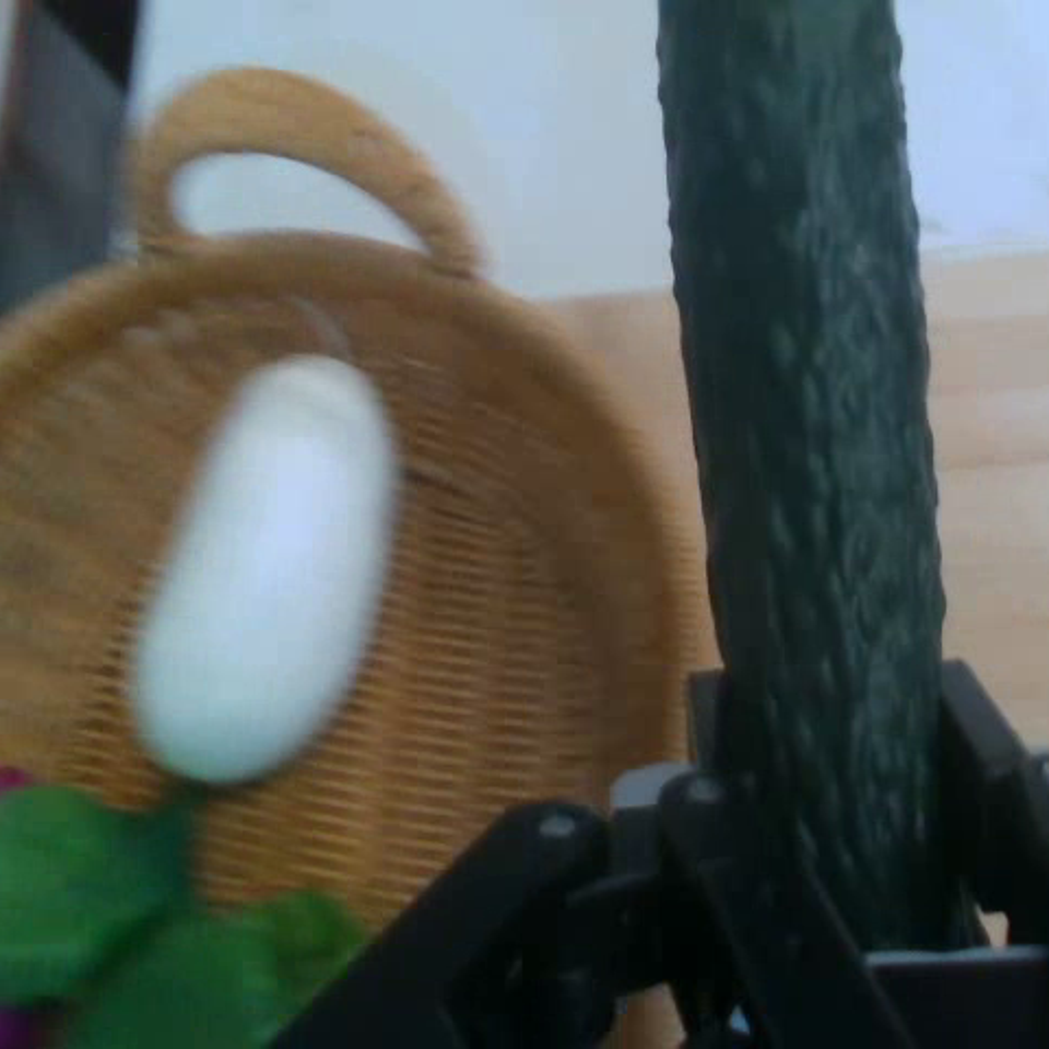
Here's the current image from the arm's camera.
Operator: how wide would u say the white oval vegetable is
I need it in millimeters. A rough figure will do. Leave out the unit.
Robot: 62
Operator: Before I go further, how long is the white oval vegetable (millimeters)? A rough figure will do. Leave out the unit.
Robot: 127
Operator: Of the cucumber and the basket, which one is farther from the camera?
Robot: basket
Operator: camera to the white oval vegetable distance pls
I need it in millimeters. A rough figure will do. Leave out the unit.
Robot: 366
